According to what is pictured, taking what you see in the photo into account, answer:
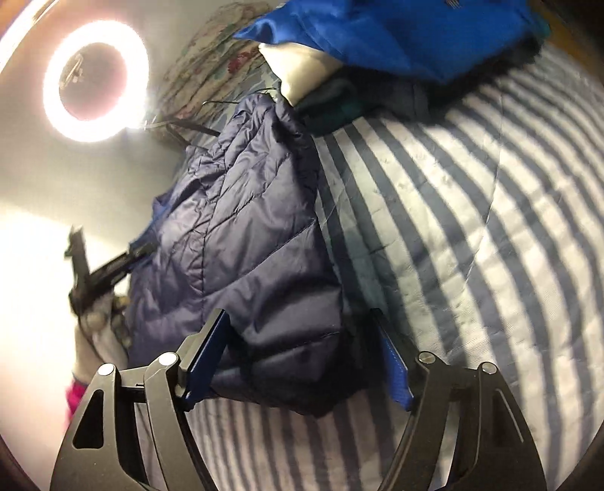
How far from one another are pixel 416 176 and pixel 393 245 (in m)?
0.049

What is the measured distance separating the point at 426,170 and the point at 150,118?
531 mm

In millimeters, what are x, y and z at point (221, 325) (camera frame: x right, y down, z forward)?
(-39, 37, 108)

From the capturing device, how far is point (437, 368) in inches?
2.58

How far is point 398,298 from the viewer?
4.63 inches

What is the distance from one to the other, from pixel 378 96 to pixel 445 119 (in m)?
0.062

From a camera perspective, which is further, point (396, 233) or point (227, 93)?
point (227, 93)

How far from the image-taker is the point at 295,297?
11.2cm

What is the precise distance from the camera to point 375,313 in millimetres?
108

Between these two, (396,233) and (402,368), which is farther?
(396,233)

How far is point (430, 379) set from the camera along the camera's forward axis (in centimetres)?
6.1

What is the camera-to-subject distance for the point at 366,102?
183 millimetres

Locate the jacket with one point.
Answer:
(241,226)

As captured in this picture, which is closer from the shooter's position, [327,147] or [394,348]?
[394,348]

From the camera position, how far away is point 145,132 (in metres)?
0.857

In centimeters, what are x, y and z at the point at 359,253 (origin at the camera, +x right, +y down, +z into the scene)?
(4.0, 0.2, 14.9)

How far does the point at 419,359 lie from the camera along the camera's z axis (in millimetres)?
71

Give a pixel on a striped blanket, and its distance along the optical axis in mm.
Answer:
(471, 226), 94 mm

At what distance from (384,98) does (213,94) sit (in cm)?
97.2

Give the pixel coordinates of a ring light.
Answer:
[94, 81]
